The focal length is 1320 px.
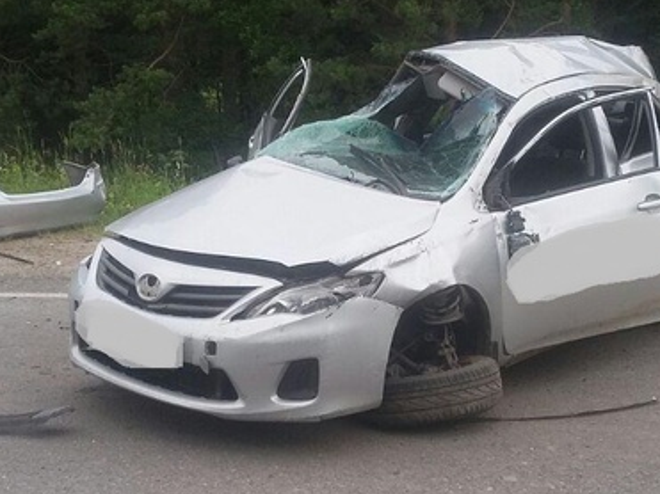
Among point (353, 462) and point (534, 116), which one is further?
point (534, 116)

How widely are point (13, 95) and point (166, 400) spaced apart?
70.2ft

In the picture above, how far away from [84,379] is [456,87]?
8.62ft

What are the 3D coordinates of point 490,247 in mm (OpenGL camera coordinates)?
(759, -4, -6274)

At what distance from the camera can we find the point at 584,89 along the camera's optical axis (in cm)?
736

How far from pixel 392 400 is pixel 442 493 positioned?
68 centimetres

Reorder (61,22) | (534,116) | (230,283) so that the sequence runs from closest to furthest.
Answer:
(230,283), (534,116), (61,22)

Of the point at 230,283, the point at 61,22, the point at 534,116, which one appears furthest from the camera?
the point at 61,22

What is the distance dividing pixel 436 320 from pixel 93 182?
662 centimetres

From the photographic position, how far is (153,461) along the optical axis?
18.8 ft

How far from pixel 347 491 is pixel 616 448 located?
1372 millimetres

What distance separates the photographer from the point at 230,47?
27.8 meters

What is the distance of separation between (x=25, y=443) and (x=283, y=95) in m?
3.09

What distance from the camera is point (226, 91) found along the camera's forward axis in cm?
2784

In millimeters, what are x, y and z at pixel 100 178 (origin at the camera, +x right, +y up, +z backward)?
(-2131, 636, -12256)

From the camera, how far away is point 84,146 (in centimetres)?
2372

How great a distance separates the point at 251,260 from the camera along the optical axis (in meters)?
5.77

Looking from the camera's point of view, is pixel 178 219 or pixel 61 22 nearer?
pixel 178 219

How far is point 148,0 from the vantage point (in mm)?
24625

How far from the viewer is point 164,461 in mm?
5737

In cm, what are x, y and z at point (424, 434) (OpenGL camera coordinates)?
(44, -87, -617)

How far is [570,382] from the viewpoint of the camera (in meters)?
7.04
